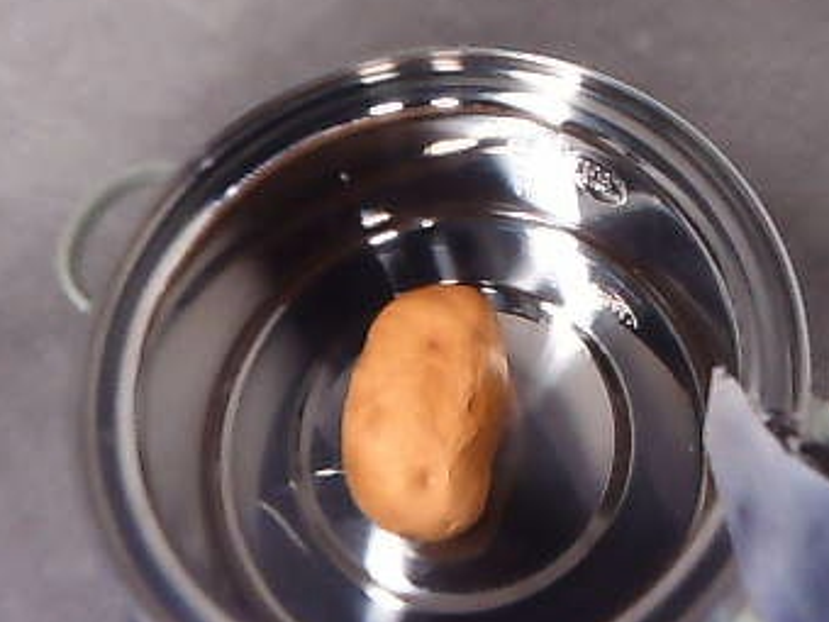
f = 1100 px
What left-right shift would put the TCP in line with the potato @ column 427, row 401?
right: 3.0 cm

if the hand moves 10 cm straight ahead, does it still fall short of the potato @ column 427, row 401
(yes/no)
yes

